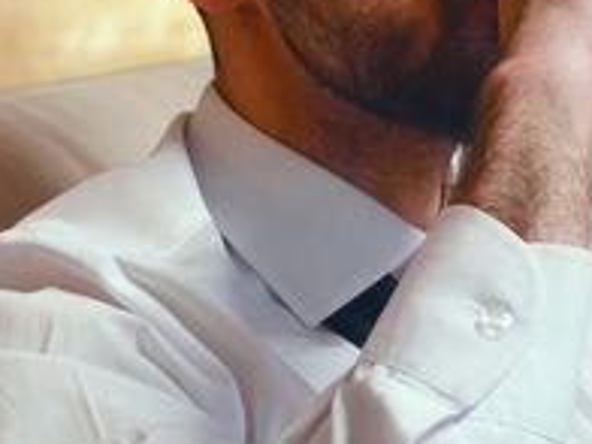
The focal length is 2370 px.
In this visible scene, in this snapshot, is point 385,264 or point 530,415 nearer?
point 530,415

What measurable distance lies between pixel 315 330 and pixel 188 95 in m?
0.36

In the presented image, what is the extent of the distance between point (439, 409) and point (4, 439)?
0.22m

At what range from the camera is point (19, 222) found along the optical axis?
1330 mm

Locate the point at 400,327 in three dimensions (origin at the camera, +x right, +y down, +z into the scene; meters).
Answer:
(0.05, 0.05, 1.04)

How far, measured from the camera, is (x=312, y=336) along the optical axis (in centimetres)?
127

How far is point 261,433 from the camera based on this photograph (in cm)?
124

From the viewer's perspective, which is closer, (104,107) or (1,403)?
(1,403)

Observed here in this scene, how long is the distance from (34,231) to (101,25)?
127 centimetres

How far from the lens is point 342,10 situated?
4.38 feet

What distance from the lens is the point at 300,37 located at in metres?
1.36

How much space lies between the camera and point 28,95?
1.51 meters

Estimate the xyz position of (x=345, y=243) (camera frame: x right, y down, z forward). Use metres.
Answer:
(0.03, 0.01, 1.31)

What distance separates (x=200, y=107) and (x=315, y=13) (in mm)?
101

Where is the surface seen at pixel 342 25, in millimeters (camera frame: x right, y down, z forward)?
(26, -111, 1334)

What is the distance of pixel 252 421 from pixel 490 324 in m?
0.23

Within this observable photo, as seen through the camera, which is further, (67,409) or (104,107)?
(104,107)

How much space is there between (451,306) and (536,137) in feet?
0.40

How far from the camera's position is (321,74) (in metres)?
1.35

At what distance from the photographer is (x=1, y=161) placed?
142 cm

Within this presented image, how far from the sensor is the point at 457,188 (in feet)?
3.70
